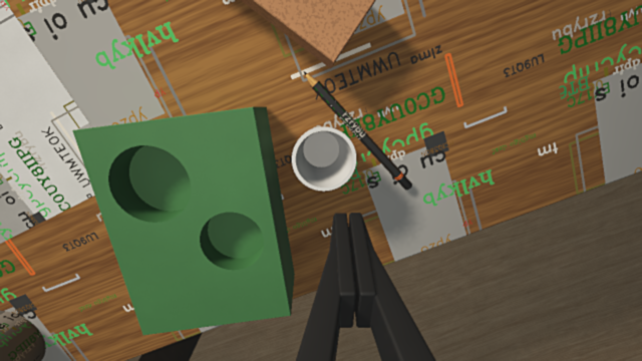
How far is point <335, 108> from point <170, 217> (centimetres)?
15
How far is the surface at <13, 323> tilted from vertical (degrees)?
5
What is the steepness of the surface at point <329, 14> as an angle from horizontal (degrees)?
0
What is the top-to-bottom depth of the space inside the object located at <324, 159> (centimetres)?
5
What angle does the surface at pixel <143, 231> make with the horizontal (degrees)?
0
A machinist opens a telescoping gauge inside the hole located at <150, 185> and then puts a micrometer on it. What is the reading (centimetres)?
5
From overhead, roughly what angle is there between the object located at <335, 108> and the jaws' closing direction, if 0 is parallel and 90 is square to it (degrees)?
47
